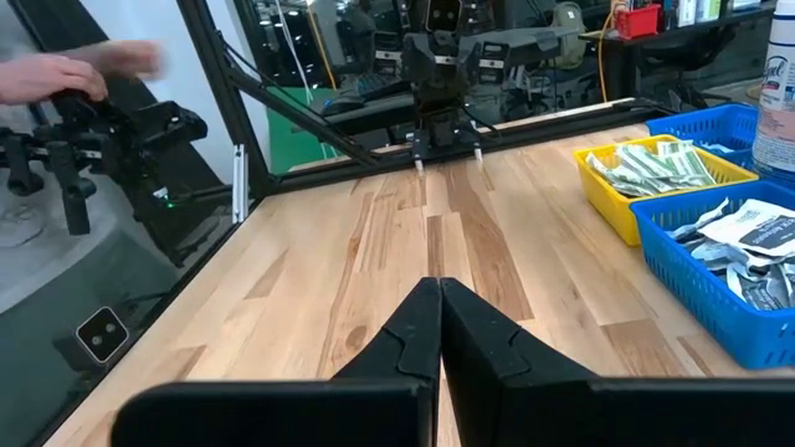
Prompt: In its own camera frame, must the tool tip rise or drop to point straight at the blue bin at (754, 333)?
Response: Go down to aim at the blue bin at (754, 333).

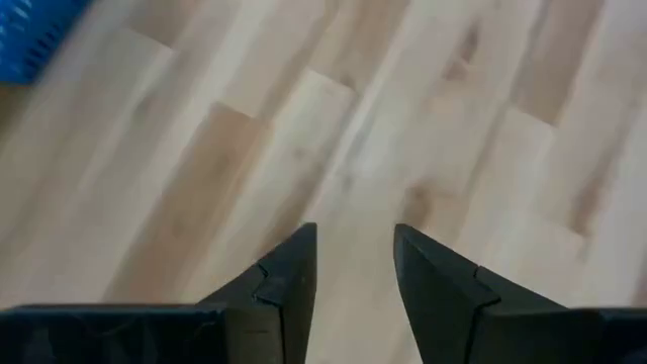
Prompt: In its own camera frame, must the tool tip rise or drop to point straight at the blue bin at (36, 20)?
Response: Go up to aim at the blue bin.

